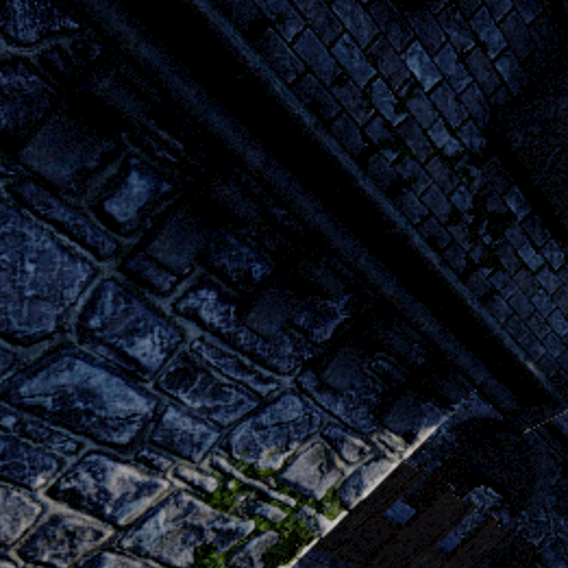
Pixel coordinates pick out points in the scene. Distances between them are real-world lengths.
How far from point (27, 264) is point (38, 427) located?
138 cm

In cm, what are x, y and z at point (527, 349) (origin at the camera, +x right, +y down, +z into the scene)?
(213, 56, 617)

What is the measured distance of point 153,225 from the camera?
4582 millimetres

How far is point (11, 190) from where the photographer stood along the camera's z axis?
4099 millimetres

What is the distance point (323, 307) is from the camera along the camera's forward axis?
5.61 meters

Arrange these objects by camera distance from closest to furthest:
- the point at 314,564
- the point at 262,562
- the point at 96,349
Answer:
1. the point at 96,349
2. the point at 262,562
3. the point at 314,564

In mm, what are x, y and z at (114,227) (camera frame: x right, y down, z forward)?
(-1104, -373, 4493)

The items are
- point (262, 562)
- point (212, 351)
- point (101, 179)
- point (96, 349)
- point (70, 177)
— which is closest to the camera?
point (70, 177)

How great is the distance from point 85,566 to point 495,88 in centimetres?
507

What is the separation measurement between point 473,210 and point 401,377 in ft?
6.61

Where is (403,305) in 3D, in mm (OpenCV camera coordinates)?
(910, 158, 5340)

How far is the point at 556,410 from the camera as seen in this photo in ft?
22.0

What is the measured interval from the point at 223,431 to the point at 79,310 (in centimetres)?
181

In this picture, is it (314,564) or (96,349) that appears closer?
(96,349)

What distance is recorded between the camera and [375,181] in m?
4.53

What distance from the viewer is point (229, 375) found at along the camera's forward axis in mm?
5580

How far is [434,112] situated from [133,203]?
2.01 meters

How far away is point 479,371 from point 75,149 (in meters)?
3.97

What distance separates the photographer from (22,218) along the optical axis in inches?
166

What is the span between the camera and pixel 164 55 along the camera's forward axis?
3.65 meters

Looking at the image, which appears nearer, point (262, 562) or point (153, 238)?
point (153, 238)

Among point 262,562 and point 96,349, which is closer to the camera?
point 96,349

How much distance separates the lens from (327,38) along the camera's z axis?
152 inches
